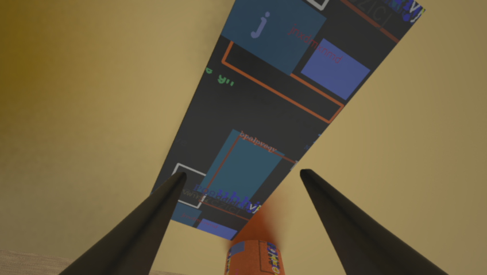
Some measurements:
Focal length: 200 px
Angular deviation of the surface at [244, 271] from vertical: 3°
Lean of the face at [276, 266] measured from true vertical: 3°
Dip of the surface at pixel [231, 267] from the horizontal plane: 87°
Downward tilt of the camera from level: 62°
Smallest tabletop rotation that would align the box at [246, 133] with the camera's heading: 28°
